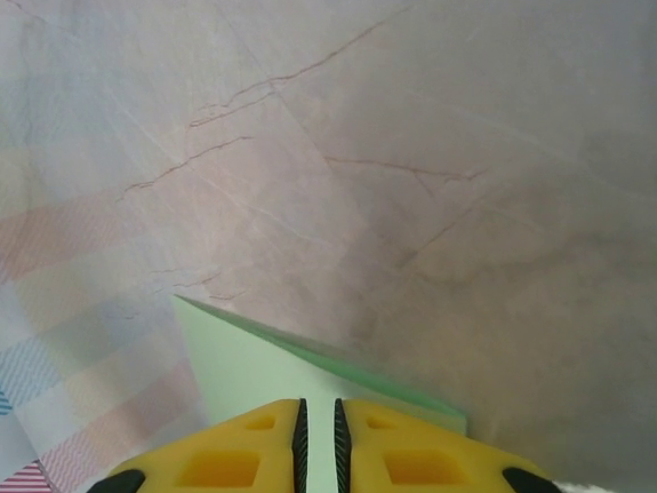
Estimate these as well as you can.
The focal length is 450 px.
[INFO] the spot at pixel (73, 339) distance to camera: 238 mm
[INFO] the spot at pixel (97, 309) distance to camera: 193 mm
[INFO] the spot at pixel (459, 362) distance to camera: 79 mm
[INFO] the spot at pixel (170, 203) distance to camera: 120 mm
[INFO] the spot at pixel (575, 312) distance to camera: 63 mm
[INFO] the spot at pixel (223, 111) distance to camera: 93 mm
